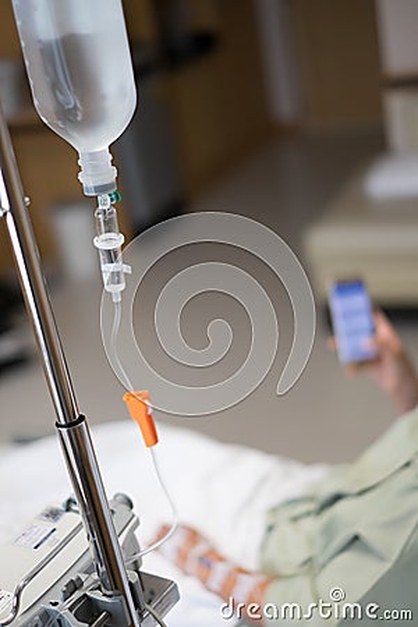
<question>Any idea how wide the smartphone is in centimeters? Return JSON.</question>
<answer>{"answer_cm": 6}</answer>
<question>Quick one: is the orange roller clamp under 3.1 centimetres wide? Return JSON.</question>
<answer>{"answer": true}</answer>
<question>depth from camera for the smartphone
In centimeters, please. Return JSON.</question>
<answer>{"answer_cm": 207}</answer>
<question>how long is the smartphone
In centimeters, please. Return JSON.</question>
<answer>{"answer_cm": 12}</answer>
